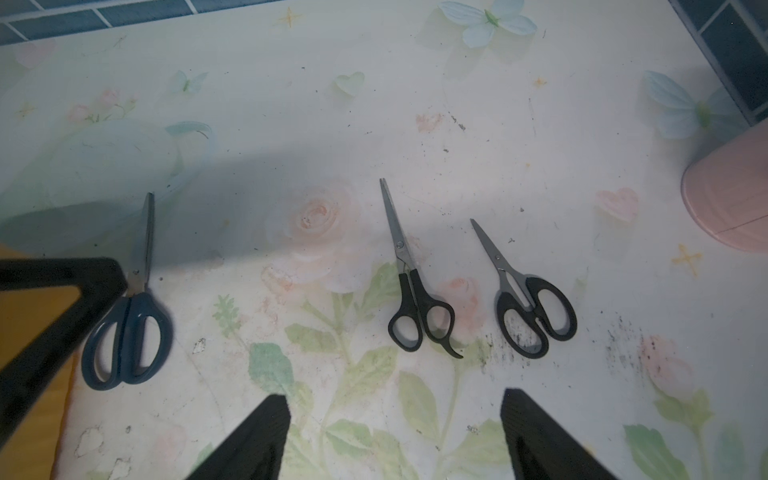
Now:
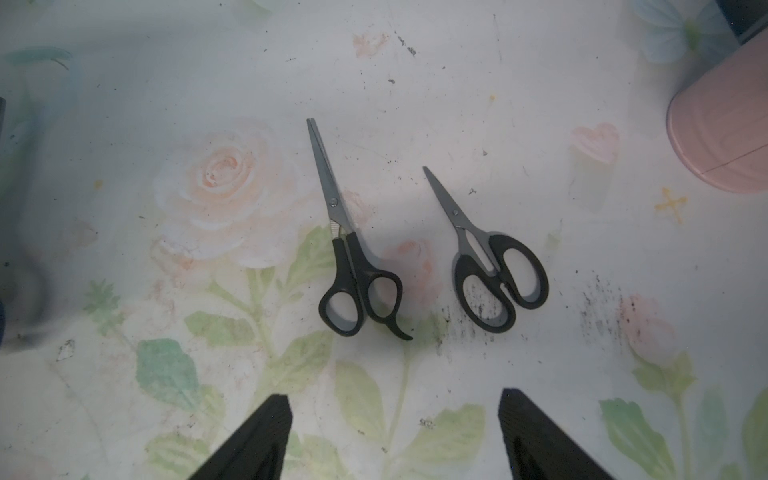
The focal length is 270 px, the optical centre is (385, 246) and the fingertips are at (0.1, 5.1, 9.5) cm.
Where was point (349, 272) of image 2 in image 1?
[411, 300]
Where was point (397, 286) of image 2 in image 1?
[451, 314]
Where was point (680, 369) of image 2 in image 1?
[698, 404]
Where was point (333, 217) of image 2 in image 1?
[399, 256]
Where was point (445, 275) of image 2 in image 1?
[488, 307]
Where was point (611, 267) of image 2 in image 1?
[632, 310]
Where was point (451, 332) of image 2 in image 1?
[493, 355]
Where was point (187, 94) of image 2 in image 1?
[290, 157]
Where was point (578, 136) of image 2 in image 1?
[602, 198]
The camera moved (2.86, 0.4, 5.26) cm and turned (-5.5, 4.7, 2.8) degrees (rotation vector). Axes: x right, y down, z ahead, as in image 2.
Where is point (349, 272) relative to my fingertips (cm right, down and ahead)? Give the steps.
Same point in image 1: (411, 300)
Lens distortion: small
Without the rotation = (411, 300) rotated by (5.5, -4.7, -2.8) degrees = (390, 273)
Parallax in x = 390 - 349 = 41 px
Pixels from centre = 390 - 385 = 5 px
Depth = (focal length × move right - pixels from centre × move ahead) / parallax = (270 × 2.86 - 5 × 5.26) / 41 = (772.2 - 26.3) / 41 = 745.9 / 41 = 18.2 cm
Right of the camera ≈ -2.4 cm
Down from the camera ≈ 1.6 cm
Offset = (right, down, depth) - fingertips = (-2.4, 1.6, 18.2) - (0.1, 5.1, 9.5) = (-2.5, -3.5, 8.7) cm
Between the fingers? no
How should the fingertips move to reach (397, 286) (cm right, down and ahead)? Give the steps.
Same point in image 1: (451, 314)
Lens distortion: small
Without the rotation = (451, 314) rotated by (5.5, -4.7, -2.8) degrees = (429, 283)
Parallax in x = 429 - 397 = 32 px
Pixels from centre = 429 - 385 = 44 px
Depth = (focal length × move right - pixels from centre × move ahead) / parallax = (270 × 2.86 - 44 × 5.26) / 32 = (772.2 - 231.44) / 32 = 540.76 / 32 = 16.9 cm
Right of the camera ≈ 0.8 cm
Down from the camera ≈ 2.3 cm
Offset = (right, down, depth) - fingertips = (0.8, 2.3, 16.9) - (0.1, 5.1, 9.5) = (0.7, -2.8, 7.4) cm
Between the fingers? no
